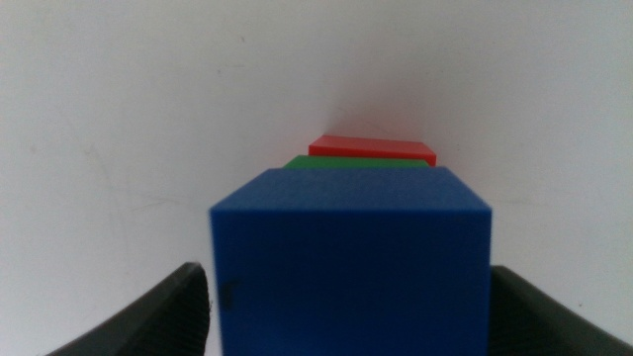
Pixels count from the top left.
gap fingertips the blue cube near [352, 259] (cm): 2.2
